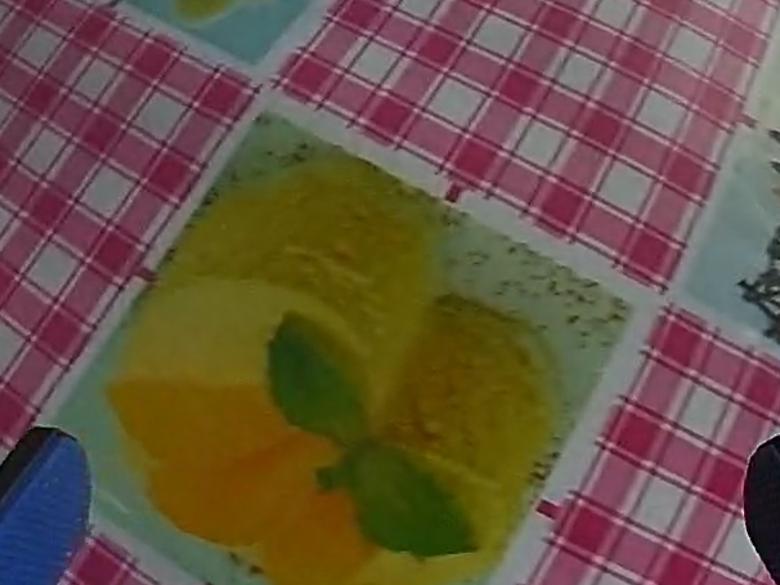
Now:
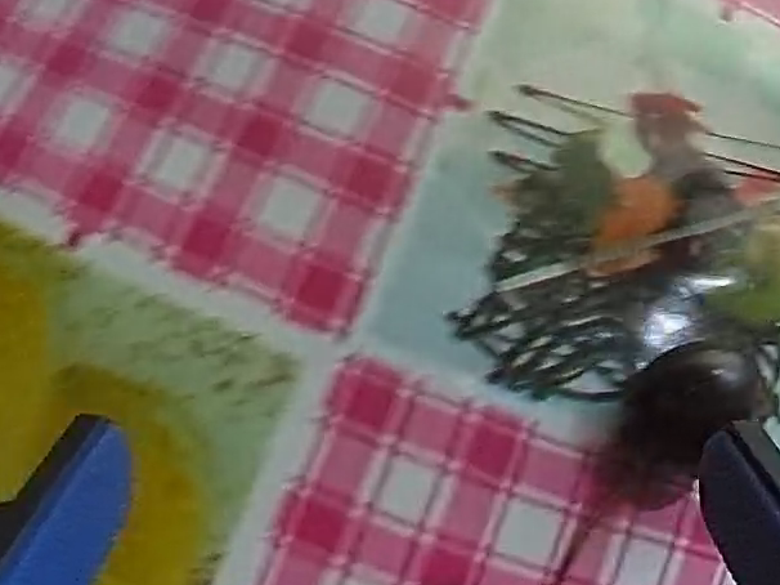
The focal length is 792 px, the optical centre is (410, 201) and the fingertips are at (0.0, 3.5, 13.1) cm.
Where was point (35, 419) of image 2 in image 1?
[413, 335]
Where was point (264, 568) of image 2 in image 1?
[591, 466]
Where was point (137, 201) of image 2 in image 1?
[505, 169]
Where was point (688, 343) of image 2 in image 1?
out of view
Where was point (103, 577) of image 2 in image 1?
[457, 467]
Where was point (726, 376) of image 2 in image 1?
out of view
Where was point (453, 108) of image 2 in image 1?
[745, 125]
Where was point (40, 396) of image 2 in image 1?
[419, 317]
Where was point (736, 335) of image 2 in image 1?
out of view
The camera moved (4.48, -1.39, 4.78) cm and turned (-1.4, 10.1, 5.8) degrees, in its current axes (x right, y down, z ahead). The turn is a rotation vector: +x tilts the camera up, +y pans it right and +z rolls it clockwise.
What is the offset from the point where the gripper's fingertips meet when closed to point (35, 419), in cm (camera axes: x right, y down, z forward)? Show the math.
Match in image 1: (413, 335)
Lens distortion: too large to triangulate
Estimated depth: about 14.1 cm
Right of the camera: about -7.5 cm
Down from the camera: about 4.3 cm
From the fingertips = (right, down, depth) - fingertips = (-7.5, 4.3, 14.1) - (0.0, 3.5, 13.1) = (-7.5, 0.8, 1.0) cm
If I closed now, would that point be between the fingertips? no
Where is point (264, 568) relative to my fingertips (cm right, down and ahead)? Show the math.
Match in image 1: (591, 466)
Lens distortion: too large to triangulate
Estimated depth: about 13.7 cm
Right of the camera: about -2.8 cm
Down from the camera: about 7.0 cm
From the fingertips = (right, down, depth) - fingertips = (-2.8, 7.0, 13.7) - (0.0, 3.5, 13.1) = (-2.8, 3.5, 0.6) cm
If I closed now, would that point be between the fingertips? no
